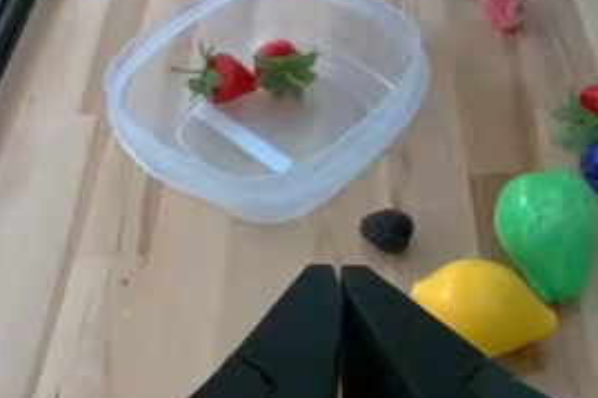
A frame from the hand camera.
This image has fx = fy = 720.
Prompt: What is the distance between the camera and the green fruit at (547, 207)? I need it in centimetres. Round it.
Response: 33

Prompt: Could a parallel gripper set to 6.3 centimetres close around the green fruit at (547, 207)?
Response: Yes

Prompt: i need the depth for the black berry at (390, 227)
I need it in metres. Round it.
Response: 0.38

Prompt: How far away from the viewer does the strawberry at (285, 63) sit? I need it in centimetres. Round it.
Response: 48

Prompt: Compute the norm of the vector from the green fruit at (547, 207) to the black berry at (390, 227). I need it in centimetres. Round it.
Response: 8

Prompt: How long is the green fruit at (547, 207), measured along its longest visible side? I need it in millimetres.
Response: 61

